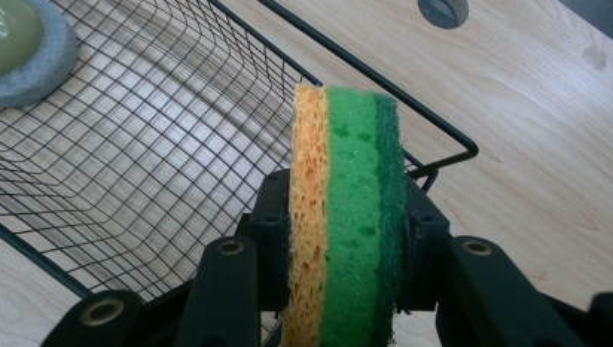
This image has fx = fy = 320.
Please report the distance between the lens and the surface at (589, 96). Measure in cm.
29.0 centimetres
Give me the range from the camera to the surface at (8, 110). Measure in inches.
8.5 inches
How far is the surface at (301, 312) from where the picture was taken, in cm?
7.2 centimetres
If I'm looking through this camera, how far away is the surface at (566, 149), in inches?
10.8 inches
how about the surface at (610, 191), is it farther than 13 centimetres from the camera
yes
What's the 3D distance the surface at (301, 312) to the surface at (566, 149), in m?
0.307 metres
